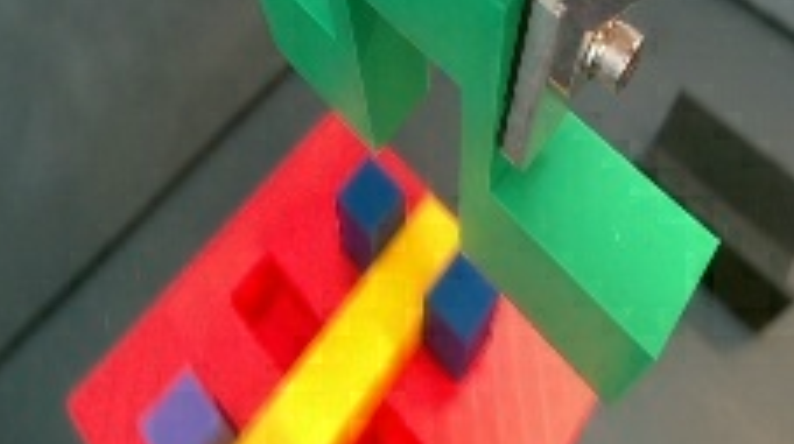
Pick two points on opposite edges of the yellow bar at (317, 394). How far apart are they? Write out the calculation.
Actual span ≈ 4.9 cm
Edges: (288, 371), (362, 429)
Span in the image = √((362 - 288)² + (429 - 371)²) = 94 px
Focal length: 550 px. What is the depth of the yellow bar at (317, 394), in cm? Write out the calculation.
Depth = focal length × actual span / span in the image = 550 × 4.9 / 94 = 28.7 cm
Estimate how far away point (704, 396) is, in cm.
37.3
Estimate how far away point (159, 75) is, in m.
0.437
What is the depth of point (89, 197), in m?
0.415
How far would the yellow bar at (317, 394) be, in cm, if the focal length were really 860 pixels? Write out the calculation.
Depth = focal length × actual span / span in the image = 860 × 4.9 / 94 = 44.8 cm
